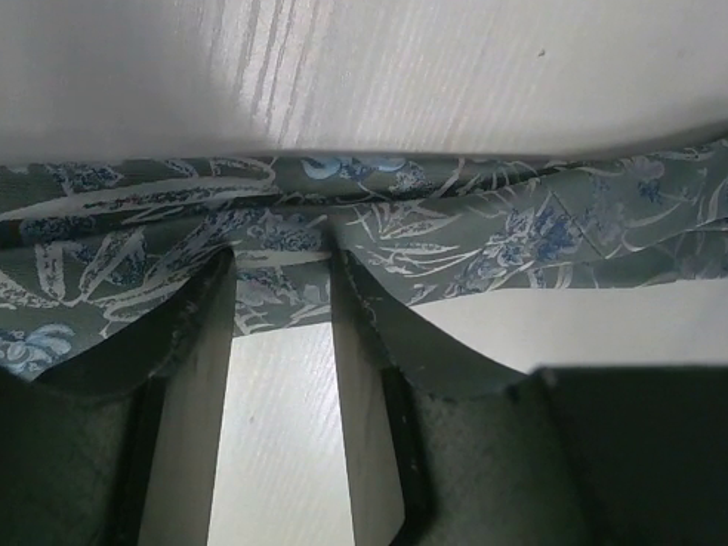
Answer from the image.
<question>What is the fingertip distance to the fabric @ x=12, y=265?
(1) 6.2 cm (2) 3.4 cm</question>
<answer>(1) 6.2 cm</answer>
